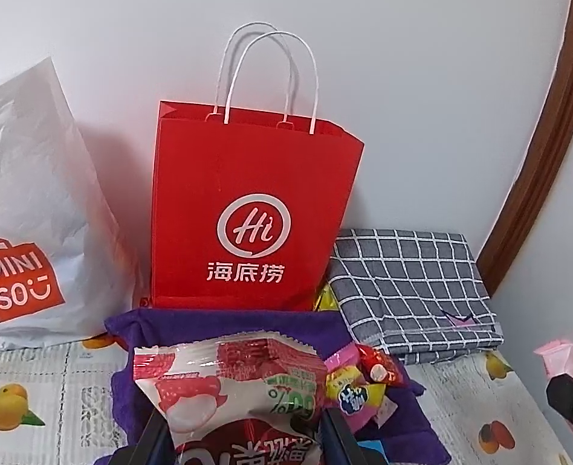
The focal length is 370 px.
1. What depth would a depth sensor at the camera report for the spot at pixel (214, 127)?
34.9 centimetres
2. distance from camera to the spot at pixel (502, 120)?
58.6 centimetres
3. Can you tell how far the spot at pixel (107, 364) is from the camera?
37.2 centimetres
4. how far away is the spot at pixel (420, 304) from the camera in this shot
55.4 centimetres
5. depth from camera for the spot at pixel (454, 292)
61.6 centimetres
